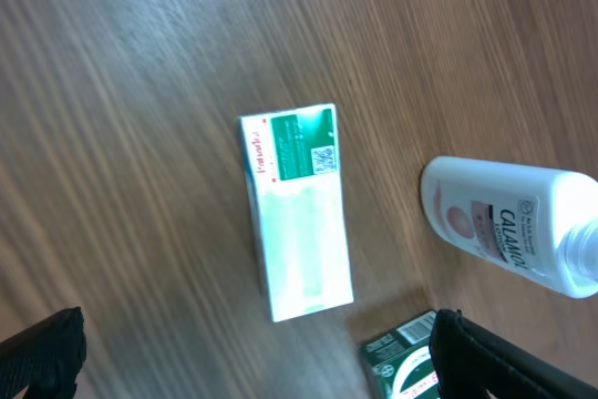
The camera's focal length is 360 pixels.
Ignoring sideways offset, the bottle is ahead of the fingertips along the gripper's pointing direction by 72 mm.
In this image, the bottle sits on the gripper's right.
